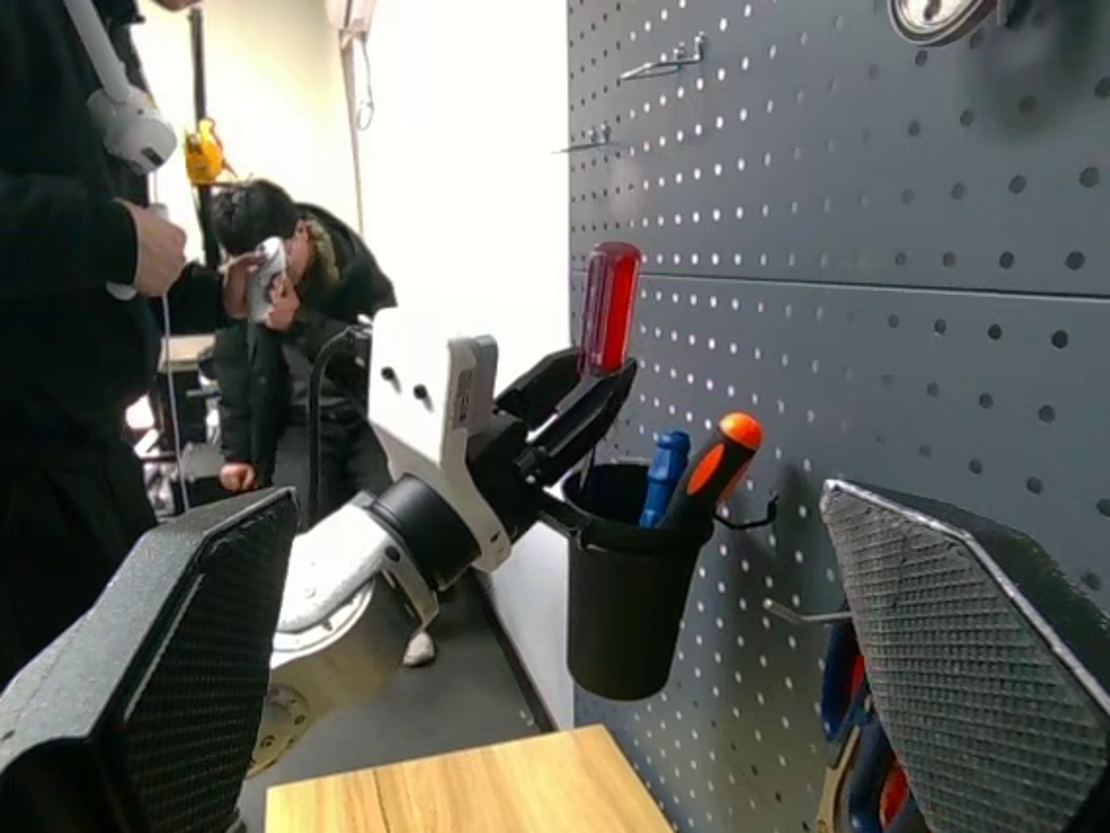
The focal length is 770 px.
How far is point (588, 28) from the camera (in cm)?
57.1
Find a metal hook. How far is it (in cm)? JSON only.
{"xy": [681, 57], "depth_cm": 43.7}
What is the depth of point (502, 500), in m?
0.323
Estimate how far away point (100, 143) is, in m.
0.907
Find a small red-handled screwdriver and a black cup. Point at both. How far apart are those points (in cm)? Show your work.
Small red-handled screwdriver: pixel (716, 469), depth ≈ 38.2 cm
Black cup: pixel (629, 584), depth ≈ 39.5 cm
Offset across the image ≈ 7.3 cm
Depth offset = 39.5 − 38.2 = 1.3 cm
Total distance = √(offset across the image² + depth offset²) = √(7.3² + 1.3²) = 7.4 cm
